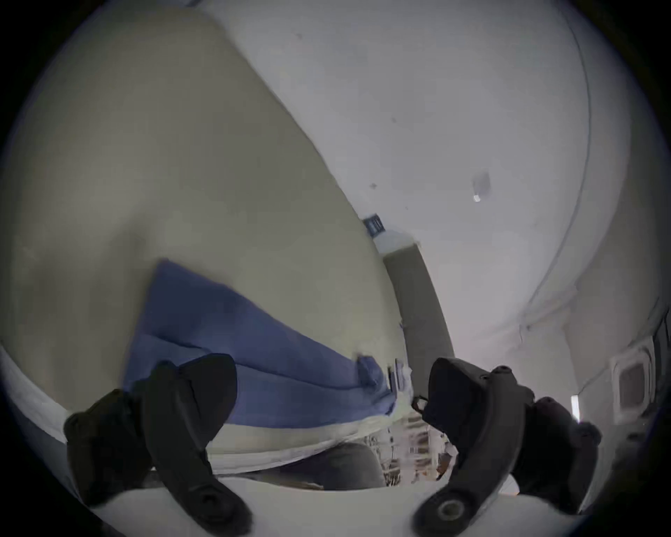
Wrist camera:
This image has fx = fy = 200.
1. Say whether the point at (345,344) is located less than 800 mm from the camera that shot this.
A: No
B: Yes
B
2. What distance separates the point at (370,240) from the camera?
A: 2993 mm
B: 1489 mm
B
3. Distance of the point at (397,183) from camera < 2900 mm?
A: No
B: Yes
B
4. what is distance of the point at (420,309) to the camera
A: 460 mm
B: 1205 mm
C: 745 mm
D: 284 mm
B
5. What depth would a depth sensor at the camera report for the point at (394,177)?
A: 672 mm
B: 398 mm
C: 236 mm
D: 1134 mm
D
